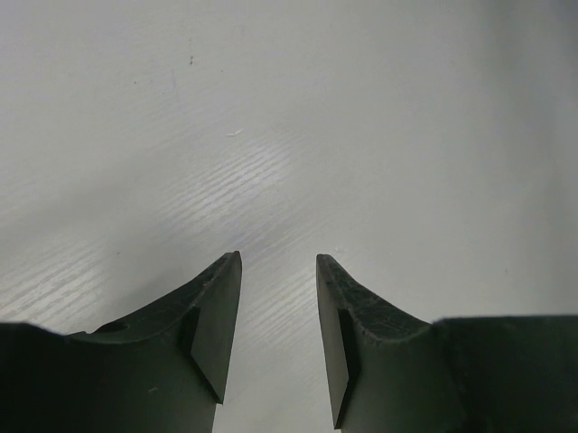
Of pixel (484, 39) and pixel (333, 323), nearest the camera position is pixel (333, 323).
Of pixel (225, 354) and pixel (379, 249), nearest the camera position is pixel (225, 354).
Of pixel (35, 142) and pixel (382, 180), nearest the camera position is pixel (35, 142).
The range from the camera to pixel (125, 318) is 8.1 centimeters.
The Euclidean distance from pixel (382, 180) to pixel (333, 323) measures 19.0 centimeters.
